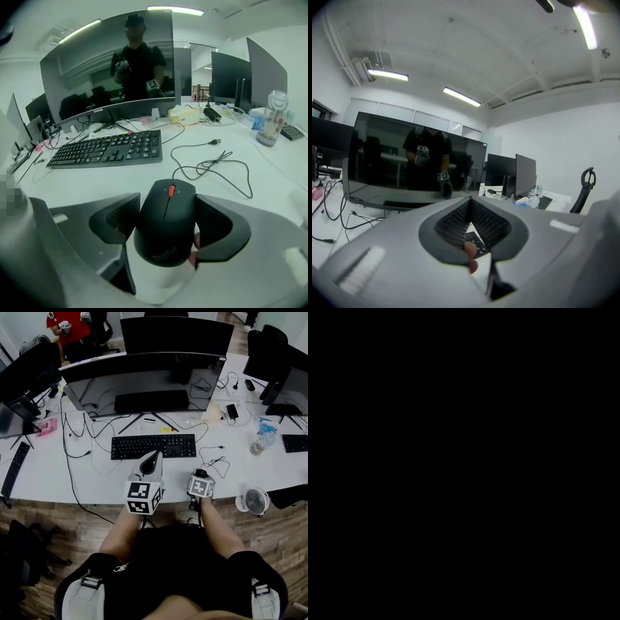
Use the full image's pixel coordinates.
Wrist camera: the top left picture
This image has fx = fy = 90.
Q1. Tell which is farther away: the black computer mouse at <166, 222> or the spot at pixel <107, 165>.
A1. the spot at pixel <107, 165>

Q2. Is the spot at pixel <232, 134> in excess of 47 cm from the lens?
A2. no

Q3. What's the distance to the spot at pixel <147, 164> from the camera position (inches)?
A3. approximately 7.8 in

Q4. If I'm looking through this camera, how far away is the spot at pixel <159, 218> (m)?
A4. approximately 0.080 m

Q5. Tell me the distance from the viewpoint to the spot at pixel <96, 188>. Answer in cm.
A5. approximately 16.9 cm

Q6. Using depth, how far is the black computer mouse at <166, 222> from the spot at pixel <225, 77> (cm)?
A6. approximately 90.0 cm

